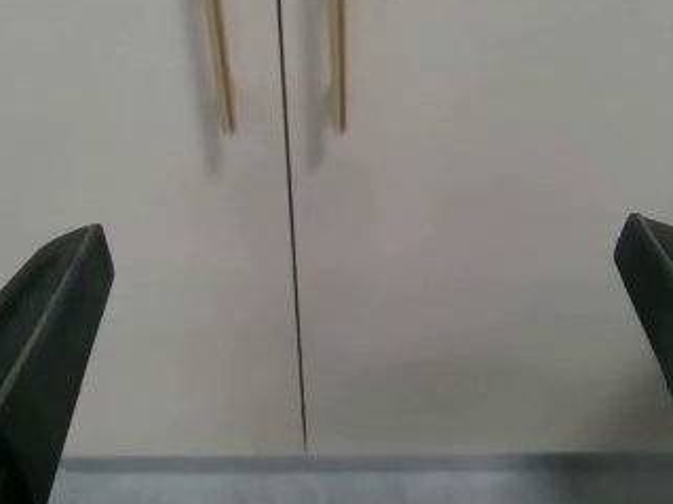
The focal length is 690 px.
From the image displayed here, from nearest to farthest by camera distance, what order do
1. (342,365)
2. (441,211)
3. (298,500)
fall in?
(441,211) < (342,365) < (298,500)

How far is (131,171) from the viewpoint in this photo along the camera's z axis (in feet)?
1.87

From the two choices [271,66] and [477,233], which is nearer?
[271,66]

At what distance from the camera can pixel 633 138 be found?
0.56m

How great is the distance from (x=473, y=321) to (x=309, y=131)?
0.27 meters

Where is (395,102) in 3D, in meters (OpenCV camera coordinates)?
(0.045, -0.115, 0.538)

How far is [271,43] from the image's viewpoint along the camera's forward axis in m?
0.51

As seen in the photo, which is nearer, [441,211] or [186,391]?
[441,211]

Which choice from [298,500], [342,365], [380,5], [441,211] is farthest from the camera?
[298,500]

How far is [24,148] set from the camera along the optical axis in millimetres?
551

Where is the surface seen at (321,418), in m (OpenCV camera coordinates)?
(-0.018, 0.195, 0.800)

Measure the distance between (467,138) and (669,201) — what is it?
0.20 meters

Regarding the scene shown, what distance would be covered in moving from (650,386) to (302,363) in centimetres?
39.2

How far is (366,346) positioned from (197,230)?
0.732 feet

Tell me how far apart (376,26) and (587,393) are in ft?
1.63

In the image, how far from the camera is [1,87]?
20.34 inches

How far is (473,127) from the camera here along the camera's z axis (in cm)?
55.6

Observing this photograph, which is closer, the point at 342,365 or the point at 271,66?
the point at 271,66

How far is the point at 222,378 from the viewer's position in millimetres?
746

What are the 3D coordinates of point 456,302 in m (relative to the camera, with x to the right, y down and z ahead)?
(0.118, 0.051, 0.683)

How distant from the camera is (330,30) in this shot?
0.47m

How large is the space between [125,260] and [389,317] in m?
0.26

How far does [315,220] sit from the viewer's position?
61.1 centimetres
